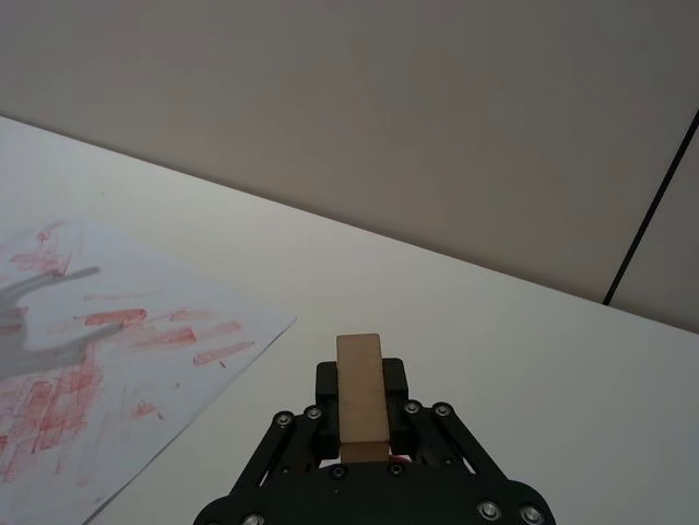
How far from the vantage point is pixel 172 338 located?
12.07 inches

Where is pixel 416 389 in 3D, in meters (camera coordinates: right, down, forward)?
(0.047, 0.086, 0.291)

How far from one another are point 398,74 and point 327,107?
3.05 inches

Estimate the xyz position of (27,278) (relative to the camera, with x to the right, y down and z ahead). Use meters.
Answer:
(-0.264, 0.013, 0.352)

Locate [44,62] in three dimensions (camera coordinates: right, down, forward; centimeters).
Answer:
(-39.6, -26.2, 55.8)

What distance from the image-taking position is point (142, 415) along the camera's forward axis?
25.4cm

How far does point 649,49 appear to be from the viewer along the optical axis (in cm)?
26.3

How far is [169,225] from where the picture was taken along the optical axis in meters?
0.434

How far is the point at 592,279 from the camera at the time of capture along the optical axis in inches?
14.34

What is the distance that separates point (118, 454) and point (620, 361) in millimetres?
338

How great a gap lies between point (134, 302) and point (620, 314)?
392 millimetres

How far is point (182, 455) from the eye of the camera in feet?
0.769

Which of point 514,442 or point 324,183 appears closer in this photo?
point 514,442

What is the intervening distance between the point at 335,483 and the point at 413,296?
0.876ft

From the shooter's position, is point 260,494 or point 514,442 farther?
point 514,442

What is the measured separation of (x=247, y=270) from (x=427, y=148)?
7.48 inches

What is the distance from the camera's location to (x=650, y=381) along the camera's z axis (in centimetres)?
30.1

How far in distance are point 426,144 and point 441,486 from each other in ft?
1.023

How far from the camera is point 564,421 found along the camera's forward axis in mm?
275

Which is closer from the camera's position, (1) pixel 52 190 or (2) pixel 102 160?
(1) pixel 52 190

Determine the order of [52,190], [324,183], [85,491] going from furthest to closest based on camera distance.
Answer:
[52,190] → [324,183] → [85,491]

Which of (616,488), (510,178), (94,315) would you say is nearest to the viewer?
(616,488)

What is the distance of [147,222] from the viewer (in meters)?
0.438
